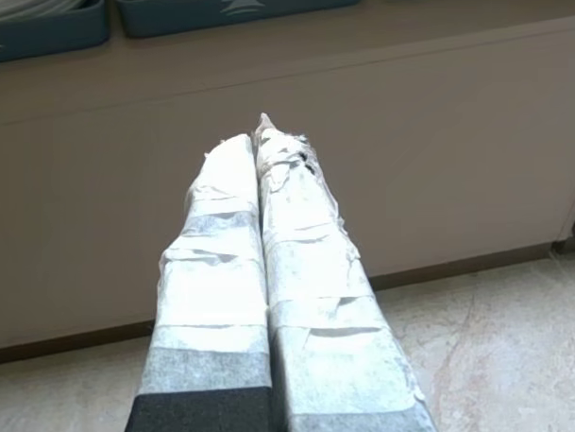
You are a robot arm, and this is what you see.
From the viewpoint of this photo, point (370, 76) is 60.2 cm away.
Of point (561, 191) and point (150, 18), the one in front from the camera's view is point (150, 18).
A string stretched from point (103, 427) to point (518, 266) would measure 60.8 cm.
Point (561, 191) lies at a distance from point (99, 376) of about 63.5 cm.
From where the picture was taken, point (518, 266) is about 91.1 cm away.
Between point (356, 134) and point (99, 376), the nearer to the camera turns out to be point (356, 134).
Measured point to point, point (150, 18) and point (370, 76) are 22.5 cm apart.
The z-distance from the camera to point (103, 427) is 74.2 cm.
